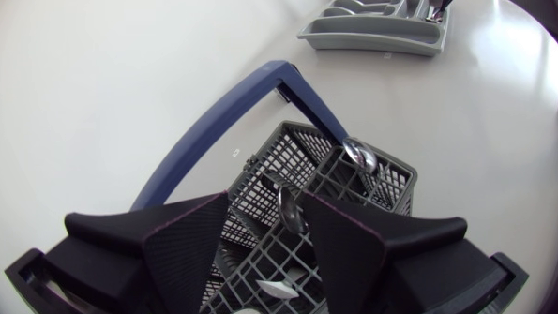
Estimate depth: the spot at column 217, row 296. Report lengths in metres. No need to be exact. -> ~0.15 m
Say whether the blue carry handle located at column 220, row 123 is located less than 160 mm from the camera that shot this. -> yep
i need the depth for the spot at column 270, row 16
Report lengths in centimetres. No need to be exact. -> ~70 cm
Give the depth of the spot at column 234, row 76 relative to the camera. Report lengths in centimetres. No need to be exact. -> ~70 cm
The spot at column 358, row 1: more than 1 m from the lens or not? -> nope
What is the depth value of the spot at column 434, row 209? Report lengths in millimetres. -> ~190 mm
